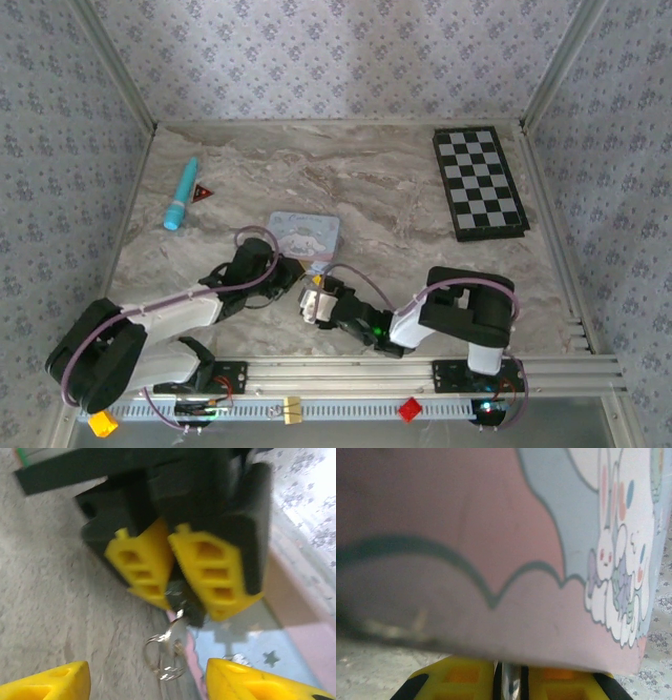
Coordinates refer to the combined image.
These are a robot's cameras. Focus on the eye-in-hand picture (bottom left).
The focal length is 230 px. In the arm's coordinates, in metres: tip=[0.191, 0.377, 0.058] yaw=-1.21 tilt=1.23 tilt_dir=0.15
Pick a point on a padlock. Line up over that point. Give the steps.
Padlock: pixel (193, 614)
Spot straight below the gripper: (108, 697)
Gap right in the image ≈ 0.014 m
Gap up in the image ≈ 0.022 m
Image right, in the arm's axes = (cos(yaw), sin(yaw)) = (cos(-1.21), sin(-1.21)) = (0.353, -0.936)
Image up, in the arm's axes = (-sin(yaw), cos(yaw)) = (0.936, 0.353)
Move = gap right · image right + gap up · image up = 0.014 · (0.353, -0.936) + 0.022 · (0.936, 0.353) = (0.026, -0.005) m
Target = tip + move = (0.191, 0.377) + (0.026, -0.005) = (0.217, 0.372) m
Length of the move = √(0.026² + (-0.005)²) = 0.026 m
Lined up before the move (within 0.02 m)? 0.026 ≥ 0.02, so no
